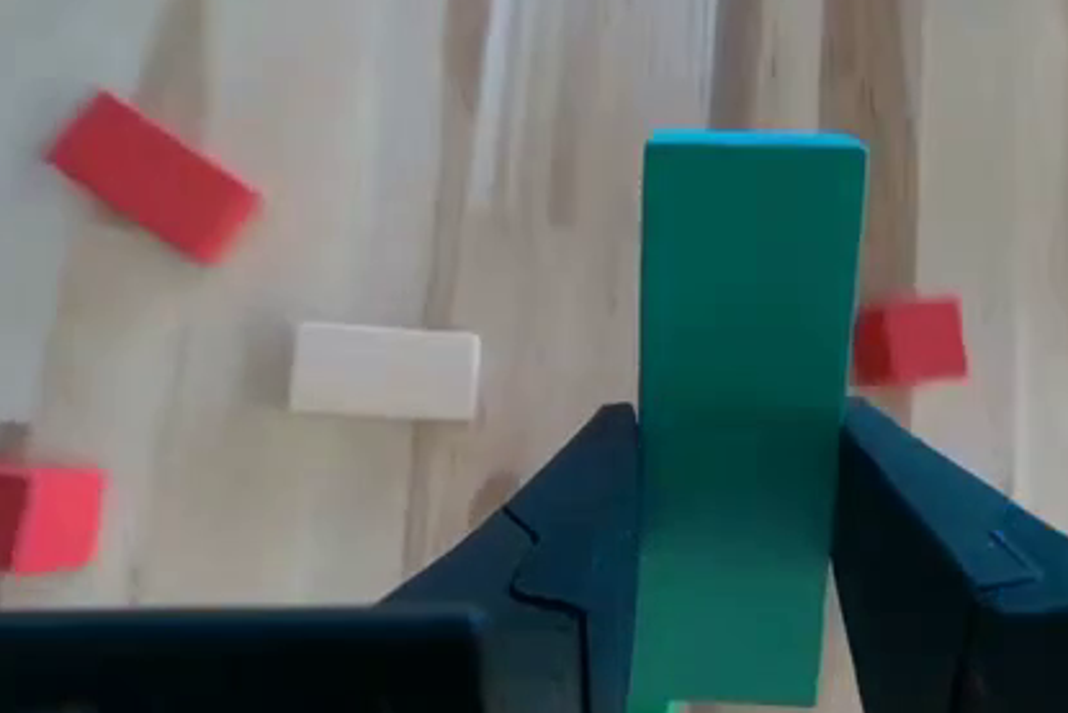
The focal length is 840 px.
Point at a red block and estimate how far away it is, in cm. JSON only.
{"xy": [150, 176], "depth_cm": 27.7}
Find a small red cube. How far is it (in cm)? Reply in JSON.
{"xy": [909, 330], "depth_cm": 29.5}
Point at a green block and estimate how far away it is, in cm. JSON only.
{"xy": [750, 191], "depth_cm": 9.0}
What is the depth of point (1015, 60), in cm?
35.1
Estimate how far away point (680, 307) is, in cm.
9.4
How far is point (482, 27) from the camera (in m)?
0.317
